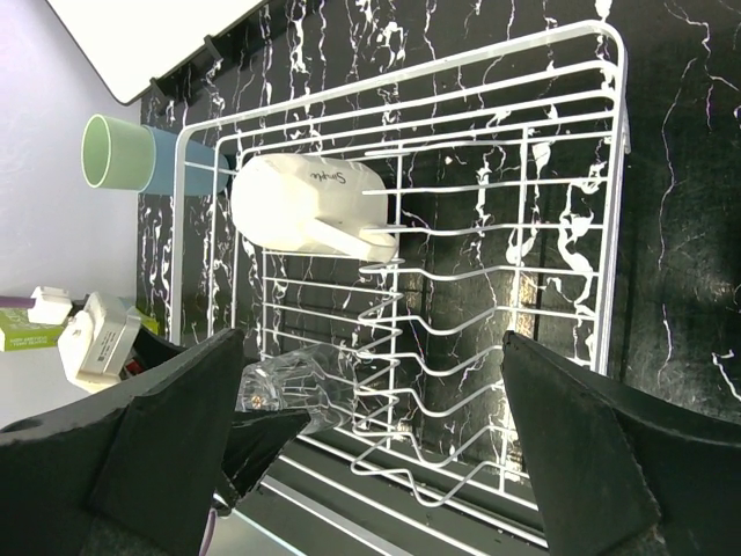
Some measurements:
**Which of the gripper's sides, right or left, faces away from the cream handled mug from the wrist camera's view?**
right

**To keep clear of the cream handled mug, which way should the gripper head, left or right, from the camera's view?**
right

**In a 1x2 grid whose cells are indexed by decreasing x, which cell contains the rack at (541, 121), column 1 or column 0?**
column 0

